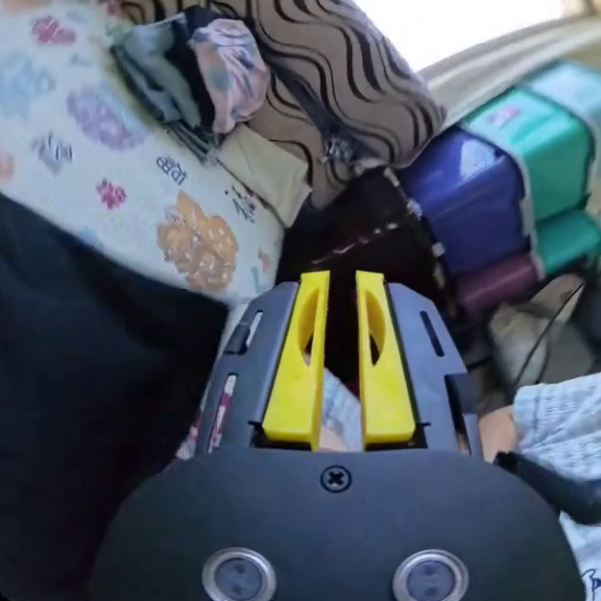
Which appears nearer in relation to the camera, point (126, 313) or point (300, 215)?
point (126, 313)

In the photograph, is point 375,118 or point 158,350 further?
point 375,118

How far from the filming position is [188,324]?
55.2cm

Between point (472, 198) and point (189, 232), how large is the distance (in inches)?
36.72

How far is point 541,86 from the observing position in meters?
0.687

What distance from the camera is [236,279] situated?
2.418 ft

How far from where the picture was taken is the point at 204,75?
0.589 m

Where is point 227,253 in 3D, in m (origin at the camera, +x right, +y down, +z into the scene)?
(-0.209, -0.126, 0.743)

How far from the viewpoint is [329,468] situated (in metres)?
0.053

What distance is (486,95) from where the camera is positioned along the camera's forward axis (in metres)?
0.875

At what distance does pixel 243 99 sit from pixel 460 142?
0.959 m

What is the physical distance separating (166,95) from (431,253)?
102.7 cm

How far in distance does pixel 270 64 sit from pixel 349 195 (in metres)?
0.682

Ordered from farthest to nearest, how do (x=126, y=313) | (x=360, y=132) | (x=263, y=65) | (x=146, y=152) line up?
(x=360, y=132), (x=263, y=65), (x=146, y=152), (x=126, y=313)

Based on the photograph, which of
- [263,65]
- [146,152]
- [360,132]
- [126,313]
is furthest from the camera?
[360,132]

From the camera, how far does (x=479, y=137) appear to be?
2.842 feet

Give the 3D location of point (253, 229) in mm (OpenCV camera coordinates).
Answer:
(-162, -235, 895)

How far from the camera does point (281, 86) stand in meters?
0.877

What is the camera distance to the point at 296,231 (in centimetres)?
123.1

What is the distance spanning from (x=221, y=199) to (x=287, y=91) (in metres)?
0.562

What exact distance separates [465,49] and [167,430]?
6.982 feet

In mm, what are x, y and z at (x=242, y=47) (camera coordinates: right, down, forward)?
(-235, -818, 639)
